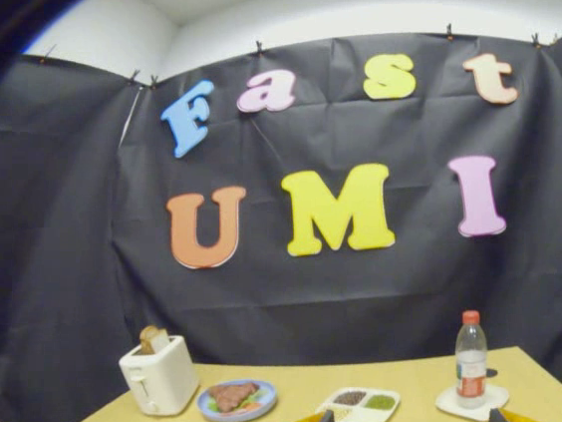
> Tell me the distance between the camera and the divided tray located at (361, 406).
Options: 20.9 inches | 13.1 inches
20.9 inches
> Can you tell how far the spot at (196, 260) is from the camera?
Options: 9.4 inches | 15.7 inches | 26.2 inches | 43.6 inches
43.6 inches
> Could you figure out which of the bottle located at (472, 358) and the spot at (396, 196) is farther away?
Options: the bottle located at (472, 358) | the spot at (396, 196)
the spot at (396, 196)
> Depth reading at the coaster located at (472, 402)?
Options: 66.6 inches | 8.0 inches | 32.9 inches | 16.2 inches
16.2 inches
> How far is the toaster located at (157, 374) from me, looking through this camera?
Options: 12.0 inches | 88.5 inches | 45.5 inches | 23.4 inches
23.4 inches
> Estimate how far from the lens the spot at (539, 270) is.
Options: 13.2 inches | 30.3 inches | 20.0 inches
30.3 inches
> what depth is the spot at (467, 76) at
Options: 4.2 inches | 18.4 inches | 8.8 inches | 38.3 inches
38.3 inches
